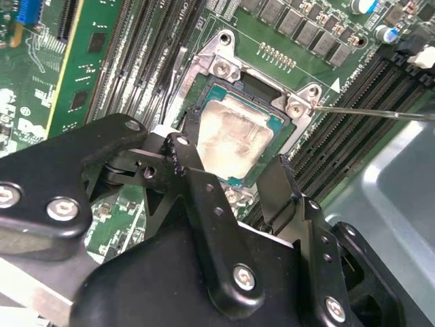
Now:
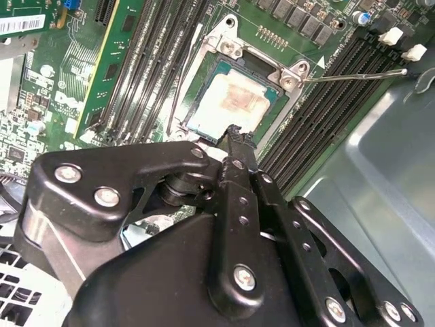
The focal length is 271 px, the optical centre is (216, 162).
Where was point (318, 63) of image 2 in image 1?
[332, 87]
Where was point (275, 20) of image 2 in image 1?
[281, 35]
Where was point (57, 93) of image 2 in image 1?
[20, 121]
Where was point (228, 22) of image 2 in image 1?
[223, 38]
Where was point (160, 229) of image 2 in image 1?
hidden
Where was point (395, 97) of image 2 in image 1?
[424, 126]
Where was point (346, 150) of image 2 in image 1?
[362, 184]
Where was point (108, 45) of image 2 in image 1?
[70, 70]
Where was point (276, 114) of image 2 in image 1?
[281, 144]
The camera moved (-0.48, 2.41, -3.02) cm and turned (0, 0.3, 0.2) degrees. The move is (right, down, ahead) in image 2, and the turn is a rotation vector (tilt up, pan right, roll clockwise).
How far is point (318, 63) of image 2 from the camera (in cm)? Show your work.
Match in image 1: (332, 87)
Lens distortion: small
Without the rotation = (332, 87) rotated by (0, -0.3, -0.2) degrees = (330, 87)
Shift in y = 87 − 63 = 24 px
Pixels from centre = 87 − 162 = -75 px
Depth = (focal length × move down − pixels from centre × move ahead) / shift = (271 × 2.41 − (-75) × (-3.02)) / 24 = (653.11 − 226.5) / 24 = 426.61 / 24 = 17.8 cm
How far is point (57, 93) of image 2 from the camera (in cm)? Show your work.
Match in image 1: (20, 121)
Lens distortion: small
Without the rotation = (20, 121) rotated by (0, -0.3, -0.2) degrees = (18, 122)
Shift in x = 18 − 57 = -39 px
Pixels from centre = 18 − 216 = -198 px
Depth = (focal length × move right − pixels from centre × move ahead) / shift = (271 × (-0.48) − (-198) × (-3.02)) / (-39) = (-130.08 − 597.96) / (-39) = -728.04 / (-39) = 18.7 cm
